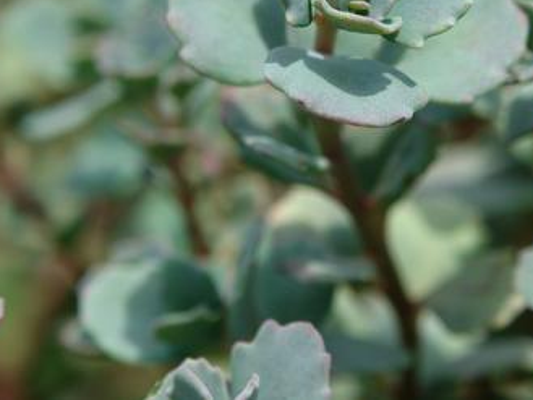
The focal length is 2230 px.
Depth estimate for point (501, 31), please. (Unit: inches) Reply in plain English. Depth: 9.9 inches.
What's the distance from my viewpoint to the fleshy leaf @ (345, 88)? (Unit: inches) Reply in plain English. 9.5 inches or so.
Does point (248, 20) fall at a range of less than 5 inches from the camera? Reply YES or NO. NO
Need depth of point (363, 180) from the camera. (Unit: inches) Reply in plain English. 11.1 inches or so.
